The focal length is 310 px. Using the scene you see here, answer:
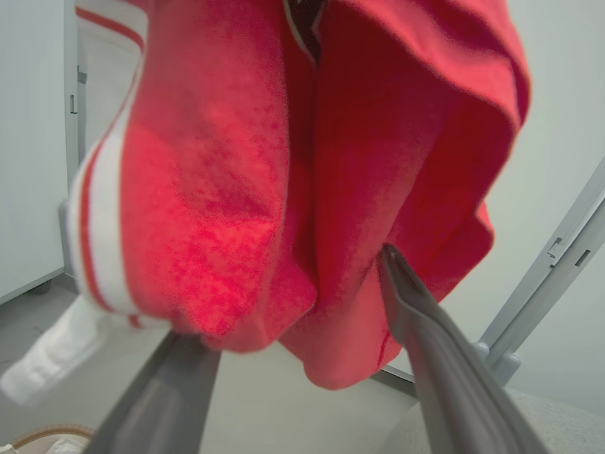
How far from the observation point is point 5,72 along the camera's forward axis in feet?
1.478

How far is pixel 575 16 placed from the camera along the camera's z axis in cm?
43.0

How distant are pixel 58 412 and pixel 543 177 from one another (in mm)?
939

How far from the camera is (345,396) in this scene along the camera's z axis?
0.714 meters

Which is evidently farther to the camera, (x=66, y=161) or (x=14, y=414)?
(x=66, y=161)

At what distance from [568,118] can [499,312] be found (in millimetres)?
378

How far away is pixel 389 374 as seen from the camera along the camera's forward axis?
0.810m

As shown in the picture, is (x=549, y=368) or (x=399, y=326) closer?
(x=399, y=326)

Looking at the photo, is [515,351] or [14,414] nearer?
[14,414]

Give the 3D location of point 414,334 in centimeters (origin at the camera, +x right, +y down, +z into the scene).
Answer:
(2.8, 2.7, 7.6)

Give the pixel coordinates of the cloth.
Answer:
(253, 189)

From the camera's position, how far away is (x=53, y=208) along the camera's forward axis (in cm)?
62.5

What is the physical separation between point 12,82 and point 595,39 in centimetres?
90.6

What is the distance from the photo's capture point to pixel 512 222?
561 mm

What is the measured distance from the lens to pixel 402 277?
91 mm

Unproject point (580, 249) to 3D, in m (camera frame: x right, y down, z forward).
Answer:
(0.508, 0.041, 0.546)

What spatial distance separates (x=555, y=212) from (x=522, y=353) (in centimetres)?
30.8

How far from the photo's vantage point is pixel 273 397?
0.663 meters
